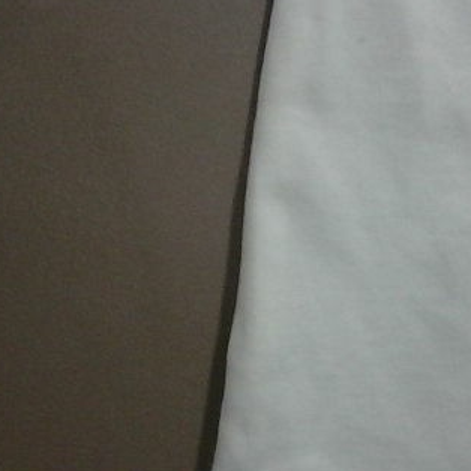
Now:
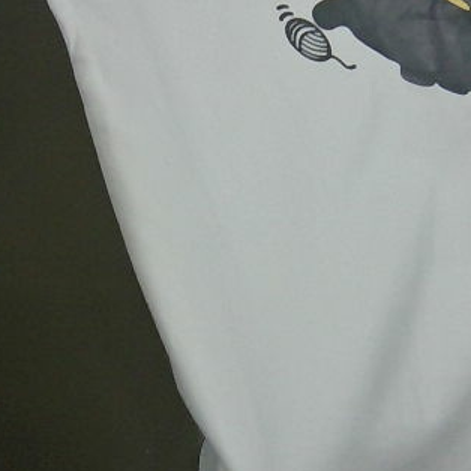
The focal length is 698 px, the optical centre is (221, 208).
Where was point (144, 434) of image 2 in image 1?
out of view
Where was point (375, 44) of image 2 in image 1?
out of view
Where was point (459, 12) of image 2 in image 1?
out of view
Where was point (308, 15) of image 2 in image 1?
out of view
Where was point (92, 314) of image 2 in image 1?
out of view
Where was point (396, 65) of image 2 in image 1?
out of view
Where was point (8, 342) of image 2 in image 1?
out of view
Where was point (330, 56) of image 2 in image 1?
out of view
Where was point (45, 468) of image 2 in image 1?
out of view
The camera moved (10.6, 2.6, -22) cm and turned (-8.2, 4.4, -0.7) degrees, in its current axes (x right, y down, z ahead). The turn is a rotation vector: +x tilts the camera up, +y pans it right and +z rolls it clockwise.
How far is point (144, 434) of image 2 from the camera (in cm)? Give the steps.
Match in image 1: out of view, so can't triangulate
Estimated depth ≈ 40.2 cm
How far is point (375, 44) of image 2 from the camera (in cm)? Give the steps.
Match in image 1: out of view, so can't triangulate
Estimated depth ≈ 39.4 cm
